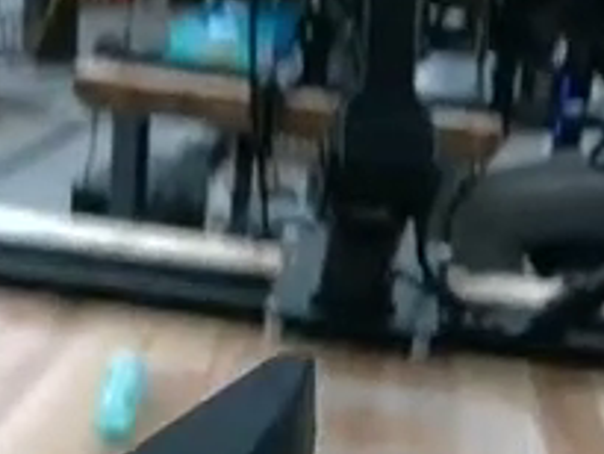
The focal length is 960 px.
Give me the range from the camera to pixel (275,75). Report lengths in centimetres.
185.3 centimetres
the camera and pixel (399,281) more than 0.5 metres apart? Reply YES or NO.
YES
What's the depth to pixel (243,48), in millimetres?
2053 millimetres
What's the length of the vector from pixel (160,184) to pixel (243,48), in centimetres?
33.4 centimetres
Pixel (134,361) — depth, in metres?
0.660 metres
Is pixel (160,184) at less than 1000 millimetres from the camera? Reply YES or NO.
NO
